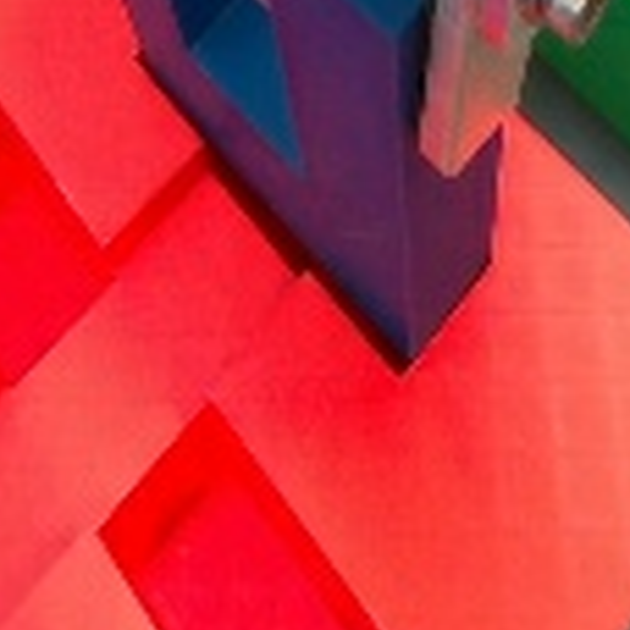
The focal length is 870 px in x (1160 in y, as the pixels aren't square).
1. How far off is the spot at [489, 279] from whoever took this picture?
21.3 cm
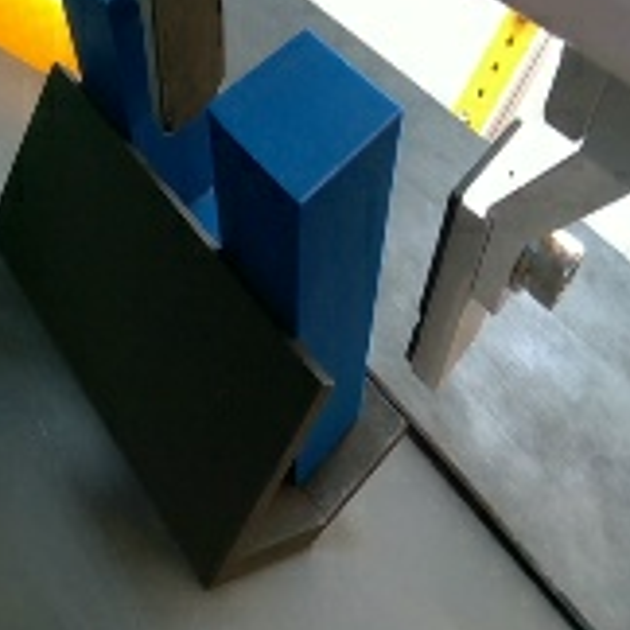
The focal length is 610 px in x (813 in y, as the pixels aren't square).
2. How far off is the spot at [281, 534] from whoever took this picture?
17.3 cm
